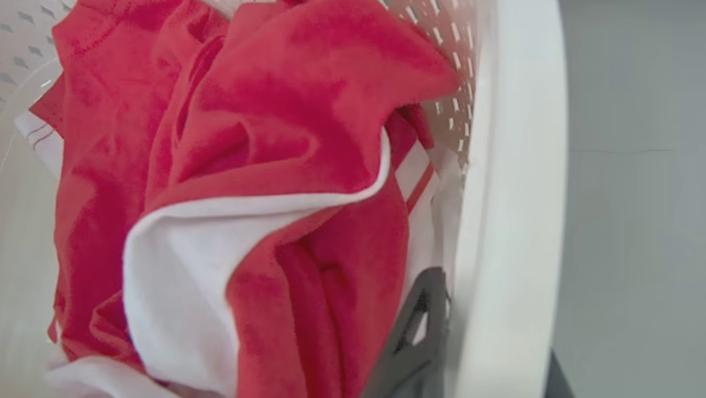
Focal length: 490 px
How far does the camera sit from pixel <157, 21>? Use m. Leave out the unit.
0.198

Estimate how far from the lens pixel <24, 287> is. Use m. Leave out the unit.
0.247

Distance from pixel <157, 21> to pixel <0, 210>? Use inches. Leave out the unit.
4.8

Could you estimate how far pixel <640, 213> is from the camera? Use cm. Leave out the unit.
21.7

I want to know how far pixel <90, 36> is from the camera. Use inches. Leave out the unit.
8.1

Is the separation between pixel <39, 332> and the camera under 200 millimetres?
no

